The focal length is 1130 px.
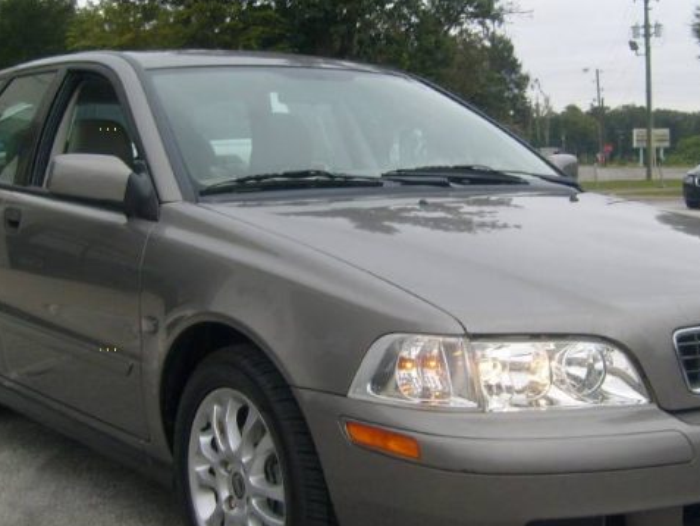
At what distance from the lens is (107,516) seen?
3.90m

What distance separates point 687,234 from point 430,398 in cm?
124

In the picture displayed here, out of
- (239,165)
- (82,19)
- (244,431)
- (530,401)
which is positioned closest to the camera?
(530,401)

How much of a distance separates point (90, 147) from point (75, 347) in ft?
2.52

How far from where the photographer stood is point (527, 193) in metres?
3.94

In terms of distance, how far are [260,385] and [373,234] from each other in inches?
21.5

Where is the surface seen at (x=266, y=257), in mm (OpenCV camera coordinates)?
(-222, -14, 3021)

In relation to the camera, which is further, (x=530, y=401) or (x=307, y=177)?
(x=307, y=177)

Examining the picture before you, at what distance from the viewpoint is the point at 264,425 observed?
297cm

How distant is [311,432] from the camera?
9.06 feet

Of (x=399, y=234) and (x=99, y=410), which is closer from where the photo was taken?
(x=399, y=234)

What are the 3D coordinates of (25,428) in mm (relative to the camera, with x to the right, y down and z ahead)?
(-1458, 743, 5138)

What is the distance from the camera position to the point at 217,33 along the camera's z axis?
29.8 m

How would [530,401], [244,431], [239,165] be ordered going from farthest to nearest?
[239,165] → [244,431] → [530,401]

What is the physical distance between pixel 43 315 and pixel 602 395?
2189 mm

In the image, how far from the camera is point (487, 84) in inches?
2422

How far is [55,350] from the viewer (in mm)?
3981

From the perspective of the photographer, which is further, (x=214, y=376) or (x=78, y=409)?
(x=78, y=409)

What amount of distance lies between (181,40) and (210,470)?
26.2 metres

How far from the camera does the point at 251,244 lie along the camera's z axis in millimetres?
3099

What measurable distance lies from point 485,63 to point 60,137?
195 feet

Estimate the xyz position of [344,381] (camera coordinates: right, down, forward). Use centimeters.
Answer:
(-1, 28, 269)

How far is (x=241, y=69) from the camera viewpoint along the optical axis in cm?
417
